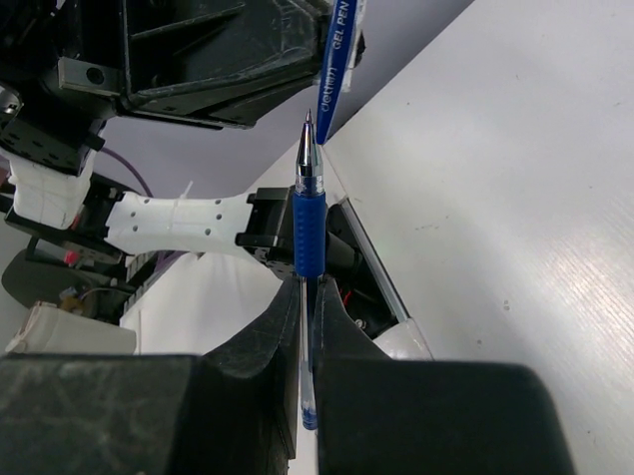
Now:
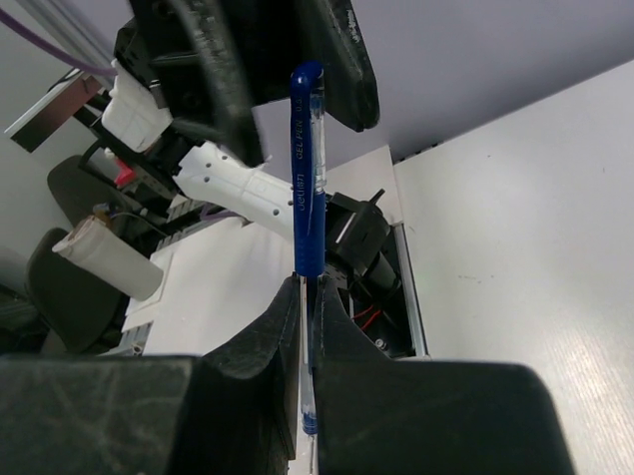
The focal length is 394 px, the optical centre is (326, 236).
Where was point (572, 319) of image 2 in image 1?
[535, 230]
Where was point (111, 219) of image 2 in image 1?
[81, 300]
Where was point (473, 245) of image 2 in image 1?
[420, 194]
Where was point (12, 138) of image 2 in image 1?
out of view
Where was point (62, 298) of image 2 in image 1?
hidden
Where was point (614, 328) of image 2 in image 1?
[576, 223]
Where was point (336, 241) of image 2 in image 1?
[277, 235]
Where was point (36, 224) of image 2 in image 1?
[5, 332]
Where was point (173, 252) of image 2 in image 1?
[140, 309]
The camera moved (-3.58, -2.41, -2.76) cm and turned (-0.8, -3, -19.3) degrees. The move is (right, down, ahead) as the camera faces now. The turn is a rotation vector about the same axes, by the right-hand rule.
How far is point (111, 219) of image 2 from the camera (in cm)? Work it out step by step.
Same point in image 1: (81, 300)
Lens distortion: small
Without the rotation = (81, 300) rotated by (0.8, 3, 19.3) degrees = (102, 214)
Parallax in x = 102 - 111 = -9 px, too small to triangulate
Depth ≈ 230.8 cm
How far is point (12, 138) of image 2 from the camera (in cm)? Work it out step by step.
Same point in image 1: out of view, so can't triangulate
Depth ≈ 70.7 cm
